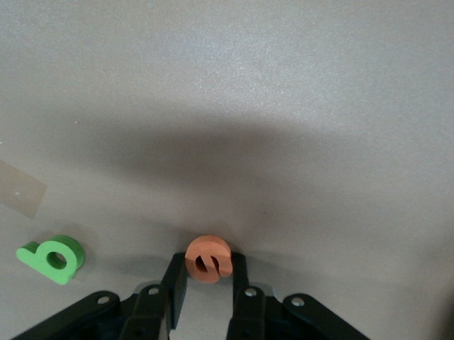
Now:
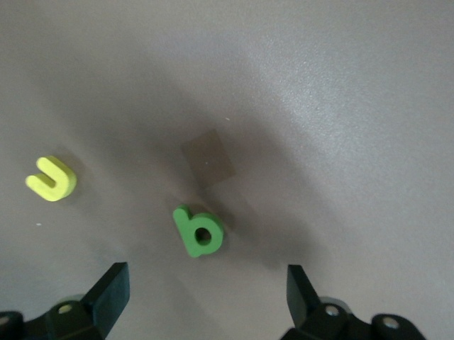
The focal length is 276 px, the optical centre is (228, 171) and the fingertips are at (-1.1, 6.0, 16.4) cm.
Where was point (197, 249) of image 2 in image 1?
[61, 274]
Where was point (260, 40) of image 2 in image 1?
out of view
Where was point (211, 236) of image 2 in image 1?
[62, 255]
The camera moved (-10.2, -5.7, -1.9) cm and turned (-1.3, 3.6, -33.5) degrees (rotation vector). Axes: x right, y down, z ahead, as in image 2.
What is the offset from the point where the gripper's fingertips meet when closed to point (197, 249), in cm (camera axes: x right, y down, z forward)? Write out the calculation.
Same point in image 1: (61, 274)
Lens distortion: small
With the camera's turn undone = (61, 274) rotated by (1.3, -3.6, 33.5) degrees = (9, 153)
Parallax in x = 9 - 197 = -188 px
Pixels from centre = 9 - 228 = -219 px
Depth = (focal length * move right - pixels from centre * move ahead) / parallax = (276 * (-10.2) - (-219) * (-1.9)) / (-188) = (-2815.2 - 416.1) / (-188) = -3231.3 / (-188) = 17.2 cm
Right of the camera = (x - centre x) * depth / focal length = (197 - 228) * 17.2 / 276 = -1.9 cm
Down from the camera = (y - centre y) * depth / focal length = (249 - 171) * 17.2 / 276 = 4.9 cm
Offset = (right, down, depth) - fingertips = (-1.9, 4.9, 17.2) - (-1.1, 6.0, 16.4) = (-0.8, -1.1, 0.8) cm
Would the fingertips close on that exact spot? maybe
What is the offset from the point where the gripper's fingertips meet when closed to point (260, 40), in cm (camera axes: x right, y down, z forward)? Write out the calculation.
Same point in image 1: out of view, so can't triangulate
Estimated depth ~ 14.9 cm
Right of the camera = (x - centre x) * depth / focal length = (260 - 228) * 14.9 / 276 = 1.7 cm
Down from the camera = (y - centre y) * depth / focal length = (40 - 171) * 14.9 / 276 = -7.1 cm
Offset = (right, down, depth) - fingertips = (1.7, -7.1, 14.9) - (-1.1, 6.0, 16.4) = (2.8, -13.1, -1.5) cm
Would the fingertips close on that exact spot? no
